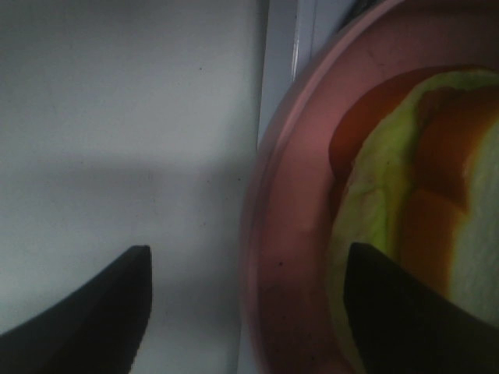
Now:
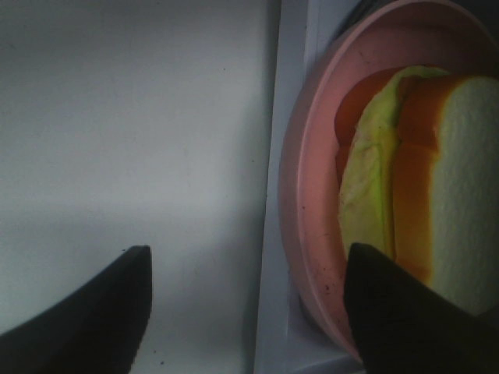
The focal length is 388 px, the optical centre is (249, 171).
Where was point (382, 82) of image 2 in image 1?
[398, 98]
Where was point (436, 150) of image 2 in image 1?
[464, 207]
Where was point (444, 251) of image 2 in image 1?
hidden
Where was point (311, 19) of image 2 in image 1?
[301, 7]
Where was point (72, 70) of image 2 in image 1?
out of view
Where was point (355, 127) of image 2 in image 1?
[353, 163]
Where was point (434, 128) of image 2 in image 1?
[464, 175]
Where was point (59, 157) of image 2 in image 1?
out of view
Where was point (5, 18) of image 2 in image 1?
out of view
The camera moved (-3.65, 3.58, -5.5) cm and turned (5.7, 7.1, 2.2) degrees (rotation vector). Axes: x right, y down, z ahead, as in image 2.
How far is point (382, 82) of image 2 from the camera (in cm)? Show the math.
In image 1: (398, 98)
Lens distortion: small
Corrected for the turn = (398, 98) rotated by (-5.7, -7.1, -2.2) degrees = (341, 135)
Parallax in y = 135 - 82 = 53 px
Pixels from centre = 135 - 171 = -36 px
Depth = (focal length · move down - pixels from centre · move ahead) / parallax = (388 · 3.58 - (-36) · (-5.5)) / 53 = (1389.04 - 198) / 53 = 1191.04 / 53 = 22.5 cm
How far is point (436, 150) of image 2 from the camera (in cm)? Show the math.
In image 1: (464, 207)
Lens distortion: small
Corrected for the turn = (464, 207) rotated by (-5.7, -7.1, -2.2) degrees = (409, 236)
Parallax in y = 236 - 150 = 86 px
Pixels from centre = 236 - 171 = 65 px
Depth = (focal length · move down - pixels from centre · move ahead) / parallax = (388 · 3.58 - 65 · (-5.5)) / 86 = (1389.04 - (-357.5)) / 86 = 1746.54 / 86 = 20.3 cm
